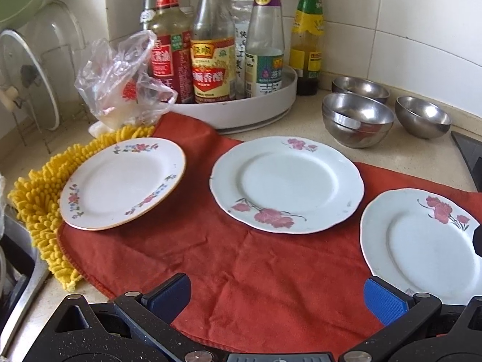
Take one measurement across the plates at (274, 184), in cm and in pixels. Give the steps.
Physical size ~ 17.9 cm
Opposite edges: (209, 179), (365, 191)
Size in the image = sqrt((365 - 209)**2 + (191 - 179)**2) = 156 px
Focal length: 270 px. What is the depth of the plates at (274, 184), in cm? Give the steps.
Depth = focal length * physical size / size in the image = 270 * 17.9 / 156 = 31.0 cm
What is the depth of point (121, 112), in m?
0.33
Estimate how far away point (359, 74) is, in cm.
54.0
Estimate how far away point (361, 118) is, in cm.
40.2
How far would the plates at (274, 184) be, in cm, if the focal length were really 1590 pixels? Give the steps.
Depth = focal length * physical size / size in the image = 1590 * 17.9 / 156 = 182.4 cm
